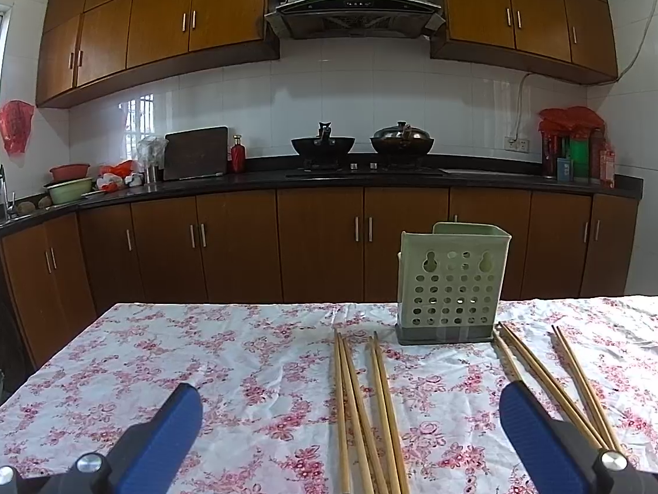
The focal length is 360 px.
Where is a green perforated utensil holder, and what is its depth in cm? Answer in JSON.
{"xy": [453, 266], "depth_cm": 41.1}
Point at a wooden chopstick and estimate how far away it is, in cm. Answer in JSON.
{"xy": [353, 374], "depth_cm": 38.1}
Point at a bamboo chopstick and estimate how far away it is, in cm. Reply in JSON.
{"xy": [385, 387], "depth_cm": 35.6}
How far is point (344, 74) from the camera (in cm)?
182.5
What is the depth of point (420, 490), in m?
0.236
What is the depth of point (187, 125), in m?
1.900
